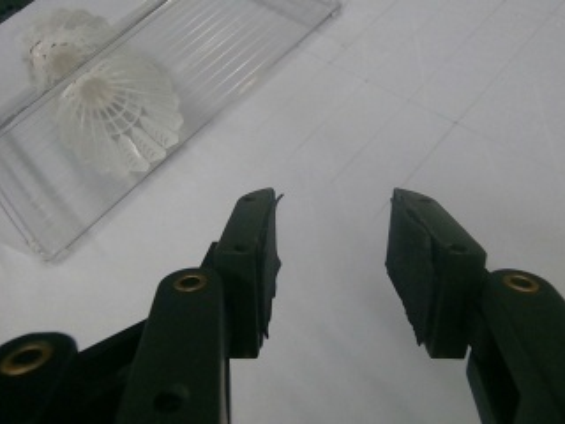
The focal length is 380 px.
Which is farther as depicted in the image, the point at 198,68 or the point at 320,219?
the point at 198,68

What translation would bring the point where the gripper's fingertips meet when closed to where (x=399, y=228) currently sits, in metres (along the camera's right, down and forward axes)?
(0.016, -0.004, -0.012)

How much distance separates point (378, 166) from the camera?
200 millimetres

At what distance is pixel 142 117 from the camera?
0.809 feet

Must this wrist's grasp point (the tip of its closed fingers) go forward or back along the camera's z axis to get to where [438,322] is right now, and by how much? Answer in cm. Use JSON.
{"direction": "back", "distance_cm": 3.3}

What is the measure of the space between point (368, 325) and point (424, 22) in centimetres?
19.8

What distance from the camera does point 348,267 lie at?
0.582 feet

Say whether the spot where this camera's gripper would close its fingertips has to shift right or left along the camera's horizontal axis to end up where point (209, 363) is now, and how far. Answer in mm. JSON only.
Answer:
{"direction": "left", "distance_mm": 25}

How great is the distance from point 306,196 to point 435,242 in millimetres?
123

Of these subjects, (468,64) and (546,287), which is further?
(468,64)

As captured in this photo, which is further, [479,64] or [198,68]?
[198,68]

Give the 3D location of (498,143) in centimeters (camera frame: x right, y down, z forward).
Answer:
(11.1, -3.5, 19.0)

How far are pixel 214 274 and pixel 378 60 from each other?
20.5cm

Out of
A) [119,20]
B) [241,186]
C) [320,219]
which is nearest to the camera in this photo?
[320,219]

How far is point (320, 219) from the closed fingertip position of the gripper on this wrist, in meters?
0.081

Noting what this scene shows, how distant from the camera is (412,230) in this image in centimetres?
9.2

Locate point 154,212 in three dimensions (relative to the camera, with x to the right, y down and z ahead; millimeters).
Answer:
(-71, 1, 218)

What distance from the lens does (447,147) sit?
7.71 inches

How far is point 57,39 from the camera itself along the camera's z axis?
22.1 centimetres

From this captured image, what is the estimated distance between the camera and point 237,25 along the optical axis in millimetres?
282

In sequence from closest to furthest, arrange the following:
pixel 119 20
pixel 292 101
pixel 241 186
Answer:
pixel 241 186, pixel 292 101, pixel 119 20

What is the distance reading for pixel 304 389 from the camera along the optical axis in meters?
0.157

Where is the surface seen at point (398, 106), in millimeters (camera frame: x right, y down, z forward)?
(66, -60, 216)

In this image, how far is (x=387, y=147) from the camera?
204 millimetres

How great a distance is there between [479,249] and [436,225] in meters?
0.012

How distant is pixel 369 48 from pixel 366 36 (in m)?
0.012

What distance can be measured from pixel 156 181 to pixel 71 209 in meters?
0.053
